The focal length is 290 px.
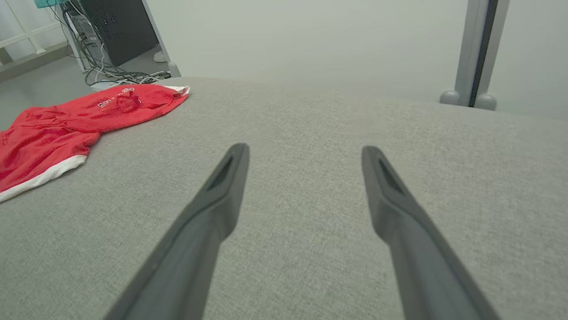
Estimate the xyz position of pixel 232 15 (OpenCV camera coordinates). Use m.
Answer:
(-0.148, -0.415, 0.806)

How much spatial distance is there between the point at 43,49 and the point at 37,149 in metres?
3.24

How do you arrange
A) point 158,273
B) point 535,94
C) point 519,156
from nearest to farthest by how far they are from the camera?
1. point 158,273
2. point 519,156
3. point 535,94

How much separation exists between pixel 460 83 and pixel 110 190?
2.123 ft

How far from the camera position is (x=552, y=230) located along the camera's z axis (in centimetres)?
18.9

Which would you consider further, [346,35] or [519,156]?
[346,35]

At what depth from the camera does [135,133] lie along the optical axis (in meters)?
0.43

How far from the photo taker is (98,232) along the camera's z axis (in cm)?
28.8

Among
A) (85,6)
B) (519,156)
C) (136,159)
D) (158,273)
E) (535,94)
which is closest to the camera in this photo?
(158,273)

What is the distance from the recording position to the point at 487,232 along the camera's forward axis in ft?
0.65

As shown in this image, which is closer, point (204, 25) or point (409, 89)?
point (409, 89)

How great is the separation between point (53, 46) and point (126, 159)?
133.19 inches

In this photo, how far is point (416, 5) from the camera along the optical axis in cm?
52.4

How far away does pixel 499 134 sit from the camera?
28.7 cm

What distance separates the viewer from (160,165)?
1.143ft

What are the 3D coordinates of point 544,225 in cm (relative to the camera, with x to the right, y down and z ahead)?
(19.1, 4.9, 19.4)

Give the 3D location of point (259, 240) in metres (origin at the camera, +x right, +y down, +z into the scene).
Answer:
(-0.019, 0.064, 0.239)

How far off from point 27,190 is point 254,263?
334 mm

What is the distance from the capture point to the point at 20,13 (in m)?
2.58

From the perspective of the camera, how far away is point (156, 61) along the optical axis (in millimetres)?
2149

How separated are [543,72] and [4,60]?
372.7cm

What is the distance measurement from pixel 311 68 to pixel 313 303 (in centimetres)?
66.9

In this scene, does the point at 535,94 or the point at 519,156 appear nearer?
the point at 519,156
